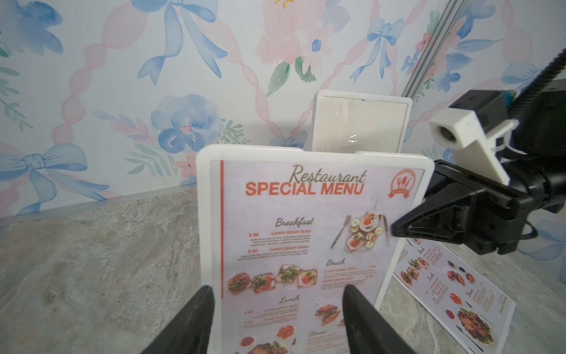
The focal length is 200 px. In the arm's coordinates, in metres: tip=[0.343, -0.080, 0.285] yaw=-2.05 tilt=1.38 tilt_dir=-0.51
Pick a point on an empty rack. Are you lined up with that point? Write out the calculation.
Empty rack: pixel (360, 122)
Going straight down, the gripper lands: below the picture
Gap right in the picture ≈ 0.167 m
Gap up in the picture ≈ 0.329 m
Picture right, in the arm's axes = (cos(yaw), sin(yaw)) = (cos(-2.05), sin(-2.05)) = (-0.461, -0.887)
Picture up, in the arm's axes = (-sin(yaw), cos(yaw)) = (0.887, -0.461)
Move = gap right × picture right + gap up × picture up = 0.167 × (-0.461, -0.887) + 0.329 × (0.887, -0.461) = (0.215, -0.300) m
Goal = tip + move = (0.343, -0.080) + (0.215, -0.300) = (0.558, -0.380) m
Length of the move = √(0.215² + (-0.300)²) = 0.369 m
Lined up (within 0.02 m)? 0.369 ≥ 0.02, so no
